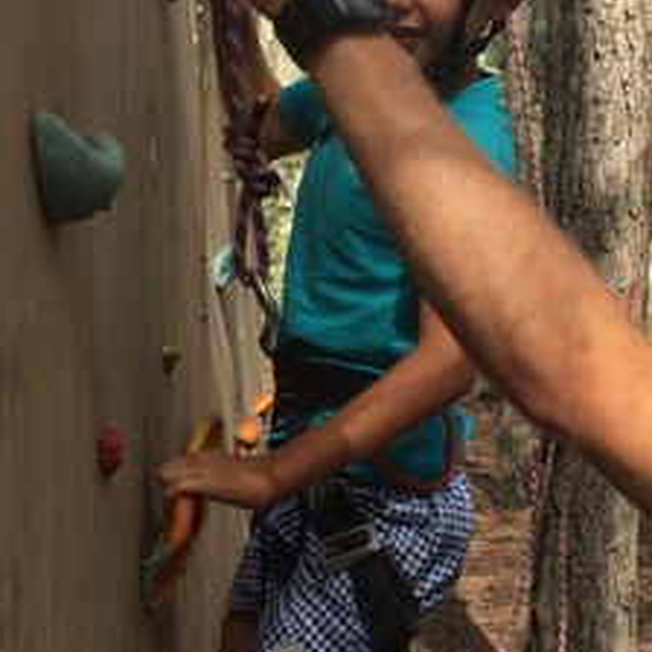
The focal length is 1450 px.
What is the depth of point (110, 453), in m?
1.792
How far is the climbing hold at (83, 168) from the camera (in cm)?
144.2
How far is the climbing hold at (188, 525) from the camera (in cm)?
218.4
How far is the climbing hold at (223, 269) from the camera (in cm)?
364.9
